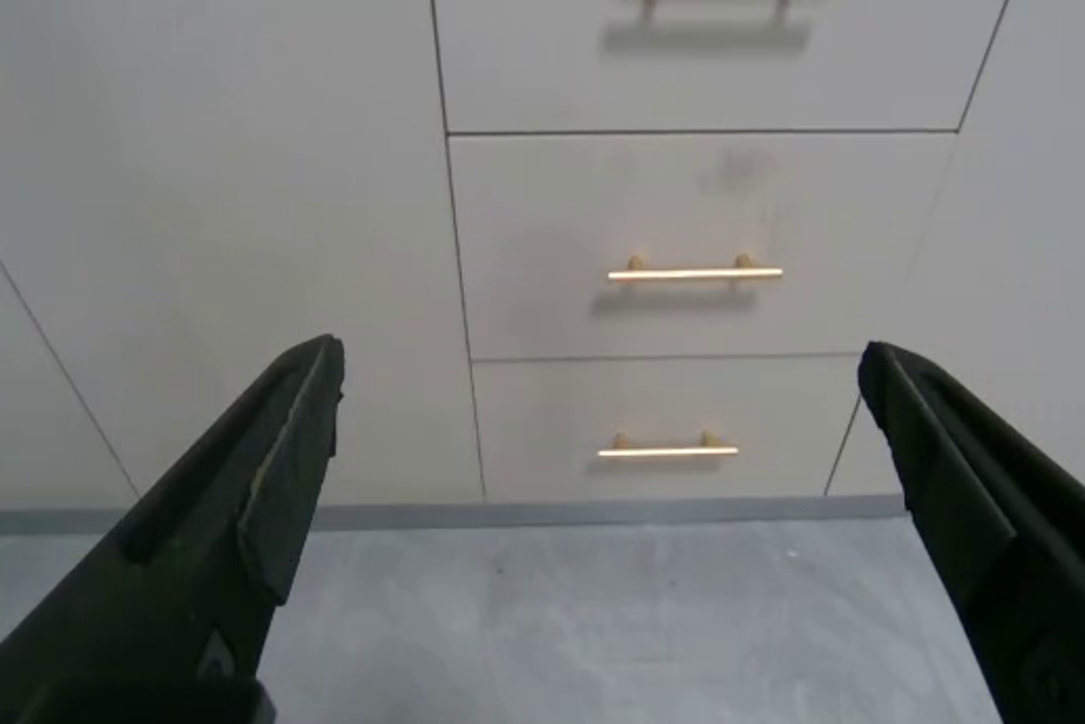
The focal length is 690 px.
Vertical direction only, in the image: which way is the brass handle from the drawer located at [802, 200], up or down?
Down.
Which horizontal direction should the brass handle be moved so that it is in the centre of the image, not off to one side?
Left.
